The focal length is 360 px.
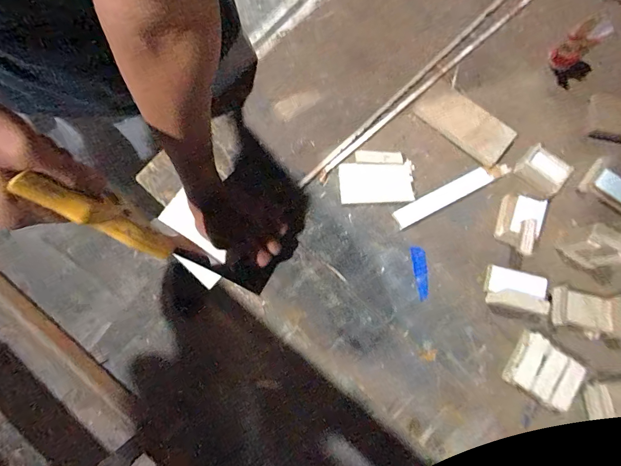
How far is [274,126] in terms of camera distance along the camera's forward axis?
0.567m

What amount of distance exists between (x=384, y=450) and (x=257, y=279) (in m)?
0.950

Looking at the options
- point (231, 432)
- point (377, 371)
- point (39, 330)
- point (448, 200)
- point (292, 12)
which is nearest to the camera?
point (377, 371)

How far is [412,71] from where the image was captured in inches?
23.63

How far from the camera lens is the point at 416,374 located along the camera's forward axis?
1.627ft

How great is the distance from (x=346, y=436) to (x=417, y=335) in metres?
0.857

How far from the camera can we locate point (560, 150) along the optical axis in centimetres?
56.8

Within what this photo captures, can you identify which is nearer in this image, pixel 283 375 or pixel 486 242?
pixel 486 242

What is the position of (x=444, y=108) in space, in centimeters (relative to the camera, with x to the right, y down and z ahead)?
(21.8, -20.3, 58.2)

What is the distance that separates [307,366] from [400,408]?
804 millimetres

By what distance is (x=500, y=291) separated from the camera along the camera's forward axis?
1.674 ft

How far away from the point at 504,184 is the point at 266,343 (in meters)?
0.959

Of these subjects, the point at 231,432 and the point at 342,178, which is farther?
the point at 231,432

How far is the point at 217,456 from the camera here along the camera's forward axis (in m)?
1.134

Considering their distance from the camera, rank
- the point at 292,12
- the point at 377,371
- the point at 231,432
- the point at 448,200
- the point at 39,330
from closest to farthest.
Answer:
the point at 377,371 → the point at 448,200 → the point at 39,330 → the point at 231,432 → the point at 292,12

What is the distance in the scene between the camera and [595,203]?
0.550 m

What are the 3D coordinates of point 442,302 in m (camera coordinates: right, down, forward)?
(0.192, 0.100, 0.518)

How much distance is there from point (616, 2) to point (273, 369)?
4.154 ft

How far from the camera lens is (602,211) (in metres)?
0.553

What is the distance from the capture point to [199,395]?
3.921ft

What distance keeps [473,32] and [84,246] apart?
1343mm

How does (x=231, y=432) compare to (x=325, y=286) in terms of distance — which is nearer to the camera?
(x=325, y=286)

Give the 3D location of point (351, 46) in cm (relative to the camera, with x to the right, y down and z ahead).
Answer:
(7.0, -31.9, 61.0)
